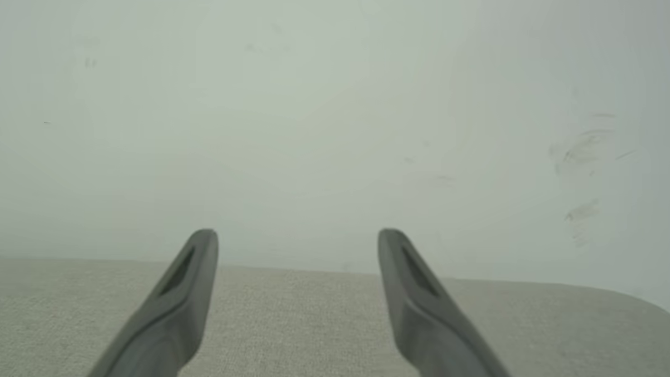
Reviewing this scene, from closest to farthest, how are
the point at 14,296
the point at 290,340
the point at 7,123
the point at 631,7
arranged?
the point at 290,340
the point at 14,296
the point at 631,7
the point at 7,123

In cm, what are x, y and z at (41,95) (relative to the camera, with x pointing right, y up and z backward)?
(-48.2, 15.5, -62.8)

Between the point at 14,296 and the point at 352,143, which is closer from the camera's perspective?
the point at 14,296

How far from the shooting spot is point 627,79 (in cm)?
58.5

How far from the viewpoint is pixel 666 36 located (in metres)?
0.569

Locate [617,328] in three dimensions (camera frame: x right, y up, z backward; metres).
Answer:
(0.267, -0.133, -0.393)

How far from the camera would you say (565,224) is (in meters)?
0.642

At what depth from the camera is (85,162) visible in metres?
0.654

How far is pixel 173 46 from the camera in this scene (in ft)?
1.970

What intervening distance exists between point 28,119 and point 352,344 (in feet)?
2.164

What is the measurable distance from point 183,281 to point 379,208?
0.573 m

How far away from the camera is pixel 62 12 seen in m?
0.594

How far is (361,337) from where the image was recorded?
0.353 metres

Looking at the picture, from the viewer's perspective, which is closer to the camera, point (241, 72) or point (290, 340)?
point (290, 340)

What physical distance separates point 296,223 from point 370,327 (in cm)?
32.0

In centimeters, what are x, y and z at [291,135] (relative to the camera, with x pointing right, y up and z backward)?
(-6.7, 8.1, -62.7)

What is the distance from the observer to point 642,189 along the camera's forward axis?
62.4 cm

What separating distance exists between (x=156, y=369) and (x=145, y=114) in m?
0.639

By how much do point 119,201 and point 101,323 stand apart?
0.367 m

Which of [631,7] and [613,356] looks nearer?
[613,356]

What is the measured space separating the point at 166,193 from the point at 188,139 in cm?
10.3

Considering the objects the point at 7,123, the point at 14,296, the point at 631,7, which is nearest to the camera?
the point at 14,296

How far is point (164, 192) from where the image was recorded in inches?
26.01
